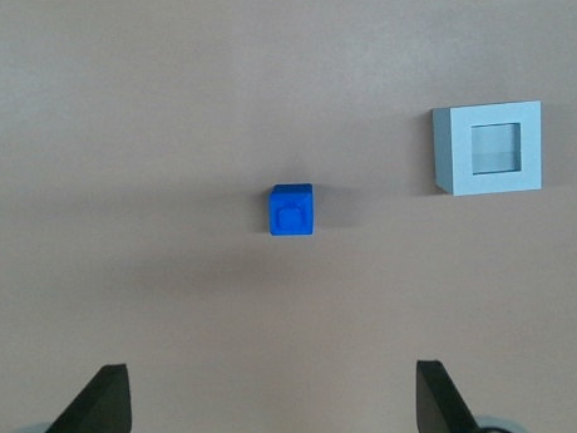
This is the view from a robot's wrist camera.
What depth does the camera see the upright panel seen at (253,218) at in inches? I don't see the upright panel anywhere in the frame.
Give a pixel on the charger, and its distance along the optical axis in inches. This photo doesn't show any charger.
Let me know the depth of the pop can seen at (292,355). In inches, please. This image doesn't seem to have a pop can in it.
